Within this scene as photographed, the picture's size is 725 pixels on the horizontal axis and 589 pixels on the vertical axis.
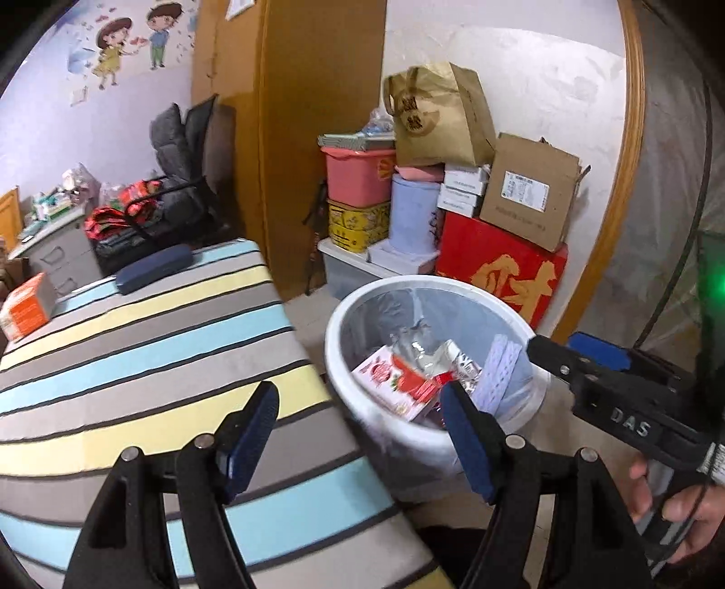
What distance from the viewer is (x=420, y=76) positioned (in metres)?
0.513

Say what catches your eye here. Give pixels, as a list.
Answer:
- orange box (27, 308)

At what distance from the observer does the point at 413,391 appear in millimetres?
229

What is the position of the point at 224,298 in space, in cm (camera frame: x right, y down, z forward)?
(-17.0, -1.9, 32.5)

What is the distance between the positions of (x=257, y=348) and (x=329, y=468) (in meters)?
0.140

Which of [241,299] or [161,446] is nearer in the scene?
[161,446]

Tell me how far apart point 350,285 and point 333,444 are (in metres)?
0.891

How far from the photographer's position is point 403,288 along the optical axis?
361 mm

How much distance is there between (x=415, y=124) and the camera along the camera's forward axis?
629mm

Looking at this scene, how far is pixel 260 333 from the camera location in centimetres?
28.2

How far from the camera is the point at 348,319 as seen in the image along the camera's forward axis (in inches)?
12.15

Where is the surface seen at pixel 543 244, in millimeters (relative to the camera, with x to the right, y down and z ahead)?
(479, -177, 589)

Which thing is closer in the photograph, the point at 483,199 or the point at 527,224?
the point at 527,224

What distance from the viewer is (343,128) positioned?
33.96 inches

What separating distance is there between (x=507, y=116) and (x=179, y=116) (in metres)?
1.005

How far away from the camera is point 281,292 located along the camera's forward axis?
3.532 ft

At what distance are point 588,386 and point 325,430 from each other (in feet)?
0.591

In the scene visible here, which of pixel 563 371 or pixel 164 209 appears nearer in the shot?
pixel 563 371
